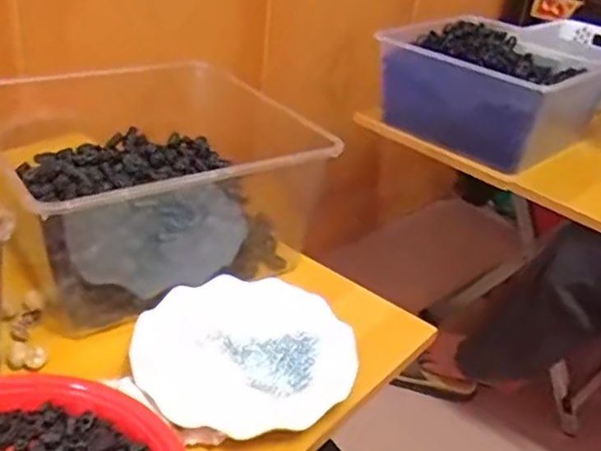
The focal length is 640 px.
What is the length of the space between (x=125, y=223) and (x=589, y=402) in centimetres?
115.4

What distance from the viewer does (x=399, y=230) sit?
6.530 feet

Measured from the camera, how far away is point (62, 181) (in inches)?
26.54

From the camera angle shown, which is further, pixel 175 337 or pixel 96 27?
pixel 96 27

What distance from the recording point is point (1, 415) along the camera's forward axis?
46.3 cm

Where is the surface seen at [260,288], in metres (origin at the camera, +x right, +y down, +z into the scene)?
(-0.038, 0.060, 0.606)

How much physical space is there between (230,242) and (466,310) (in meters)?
0.828

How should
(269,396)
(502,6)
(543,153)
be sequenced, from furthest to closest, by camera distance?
1. (502,6)
2. (543,153)
3. (269,396)

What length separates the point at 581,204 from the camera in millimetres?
940

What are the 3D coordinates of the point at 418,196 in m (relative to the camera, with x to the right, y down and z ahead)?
(0.366, -0.090, 1.979)

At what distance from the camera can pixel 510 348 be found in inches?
52.47

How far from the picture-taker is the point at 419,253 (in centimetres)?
199.7

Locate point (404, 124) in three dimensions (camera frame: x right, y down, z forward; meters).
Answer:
(0.183, -0.178, 1.128)

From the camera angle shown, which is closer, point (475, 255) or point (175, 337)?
point (175, 337)

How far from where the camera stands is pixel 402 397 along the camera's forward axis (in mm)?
1176

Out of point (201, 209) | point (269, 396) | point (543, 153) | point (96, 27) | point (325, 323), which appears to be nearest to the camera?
point (269, 396)

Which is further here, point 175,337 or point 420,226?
point 420,226

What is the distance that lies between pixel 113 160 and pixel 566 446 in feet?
3.213

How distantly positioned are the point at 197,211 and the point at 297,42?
858 mm

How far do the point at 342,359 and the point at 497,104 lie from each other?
0.540m

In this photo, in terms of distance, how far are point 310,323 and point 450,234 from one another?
1.437 metres

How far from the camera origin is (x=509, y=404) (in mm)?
1241

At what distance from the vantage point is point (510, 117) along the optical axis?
0.929 m
